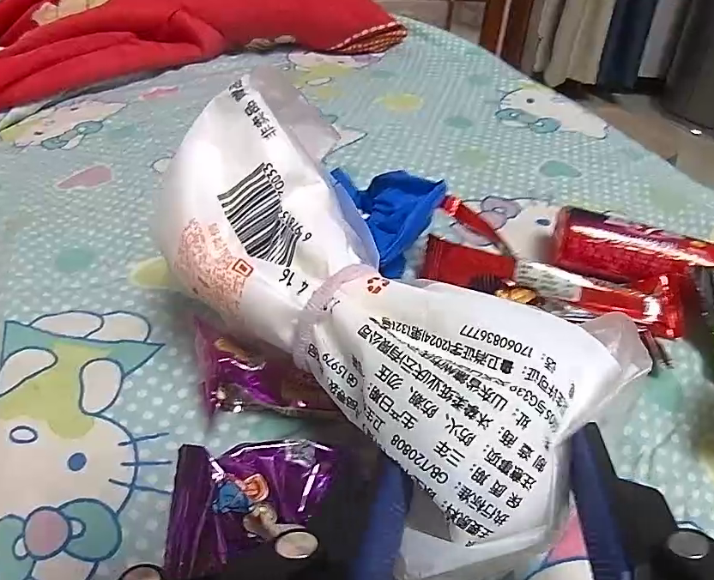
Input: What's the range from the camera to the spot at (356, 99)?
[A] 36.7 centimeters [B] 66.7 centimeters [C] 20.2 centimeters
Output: A
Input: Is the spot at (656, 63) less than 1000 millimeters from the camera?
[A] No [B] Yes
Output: A
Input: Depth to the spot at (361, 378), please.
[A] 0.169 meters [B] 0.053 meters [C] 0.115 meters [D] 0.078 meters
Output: C
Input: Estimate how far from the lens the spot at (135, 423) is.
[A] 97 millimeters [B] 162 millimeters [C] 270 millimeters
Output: B
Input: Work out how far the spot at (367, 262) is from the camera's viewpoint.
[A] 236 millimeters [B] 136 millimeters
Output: B
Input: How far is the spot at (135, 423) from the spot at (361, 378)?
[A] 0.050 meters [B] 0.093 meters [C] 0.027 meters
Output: B
